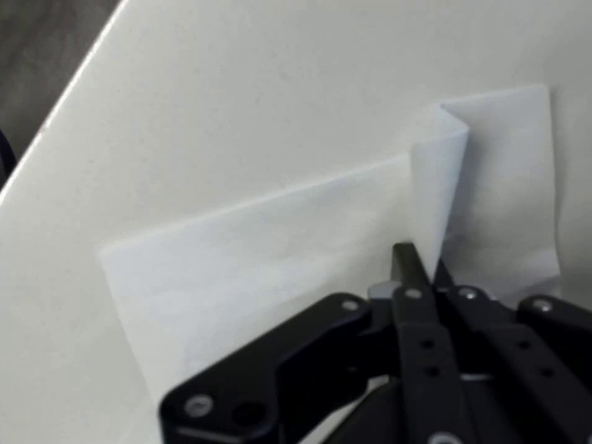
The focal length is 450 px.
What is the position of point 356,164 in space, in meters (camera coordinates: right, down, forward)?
(0.022, -0.021, 0.165)

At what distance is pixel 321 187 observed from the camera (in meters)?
0.168

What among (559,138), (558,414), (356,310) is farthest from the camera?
(559,138)

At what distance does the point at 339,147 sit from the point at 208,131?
4.8cm

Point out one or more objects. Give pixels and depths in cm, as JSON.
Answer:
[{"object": "white paper towel", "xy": [277, 247], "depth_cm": 17.6}]

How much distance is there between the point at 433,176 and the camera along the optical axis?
15.8cm

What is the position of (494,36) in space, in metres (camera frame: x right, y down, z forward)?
(0.067, -0.063, 0.149)

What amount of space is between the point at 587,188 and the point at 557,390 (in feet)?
0.348

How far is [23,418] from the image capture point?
0.684 feet

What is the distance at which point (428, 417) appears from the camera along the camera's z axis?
0.238ft

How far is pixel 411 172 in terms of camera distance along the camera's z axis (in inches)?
6.41

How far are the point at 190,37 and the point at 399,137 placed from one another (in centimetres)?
8.1

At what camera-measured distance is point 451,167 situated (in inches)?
6.20

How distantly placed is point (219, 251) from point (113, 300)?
5.0cm

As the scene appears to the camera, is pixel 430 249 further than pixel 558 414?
Yes

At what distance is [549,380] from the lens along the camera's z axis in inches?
3.25

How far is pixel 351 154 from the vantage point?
0.164 metres

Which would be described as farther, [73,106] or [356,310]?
[73,106]
